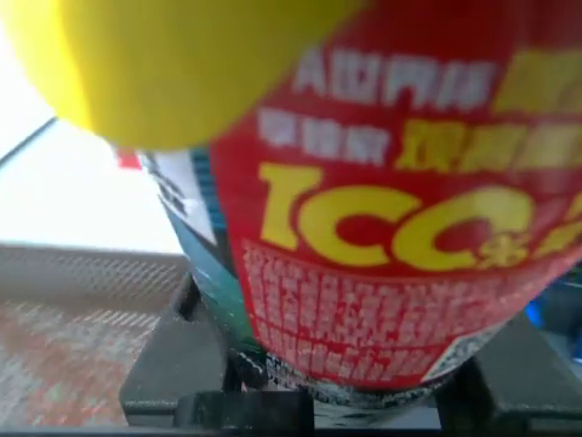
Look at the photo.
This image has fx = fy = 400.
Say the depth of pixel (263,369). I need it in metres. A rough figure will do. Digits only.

0.07

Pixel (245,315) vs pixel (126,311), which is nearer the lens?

pixel (245,315)

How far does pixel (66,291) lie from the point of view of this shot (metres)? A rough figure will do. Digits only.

0.46

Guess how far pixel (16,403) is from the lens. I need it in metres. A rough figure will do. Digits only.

0.40

